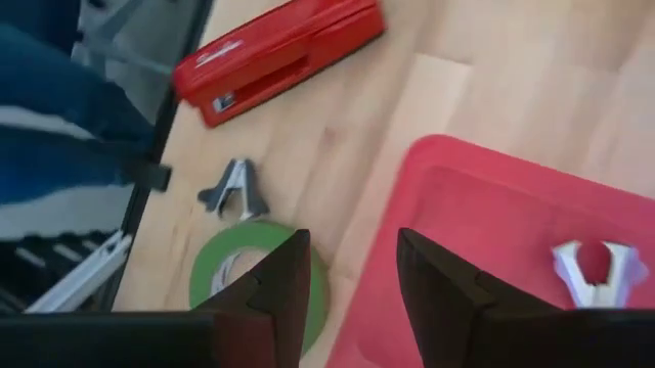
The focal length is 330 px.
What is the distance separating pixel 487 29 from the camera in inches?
9.76

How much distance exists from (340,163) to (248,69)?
10.2 cm

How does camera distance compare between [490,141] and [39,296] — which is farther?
[39,296]

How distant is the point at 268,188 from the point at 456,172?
0.510 feet

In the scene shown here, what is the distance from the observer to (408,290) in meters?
0.093

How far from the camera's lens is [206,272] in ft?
0.927

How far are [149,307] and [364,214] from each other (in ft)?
0.757

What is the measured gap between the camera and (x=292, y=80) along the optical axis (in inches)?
10.86

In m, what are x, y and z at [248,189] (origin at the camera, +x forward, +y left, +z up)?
(0.283, 0.065, -0.003)

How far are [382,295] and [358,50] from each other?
200 mm

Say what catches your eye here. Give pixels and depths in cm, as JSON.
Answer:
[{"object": "red-and-grey staple remover", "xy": [593, 268], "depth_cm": 22.3}]

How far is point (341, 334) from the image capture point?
26.9cm

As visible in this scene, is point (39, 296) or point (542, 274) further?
point (39, 296)

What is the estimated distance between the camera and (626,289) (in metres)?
0.207

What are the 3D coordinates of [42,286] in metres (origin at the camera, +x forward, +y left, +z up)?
(0.358, 0.307, -0.109)

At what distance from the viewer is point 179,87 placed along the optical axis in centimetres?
25.0

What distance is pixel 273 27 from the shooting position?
235mm

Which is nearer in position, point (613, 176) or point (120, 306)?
point (613, 176)
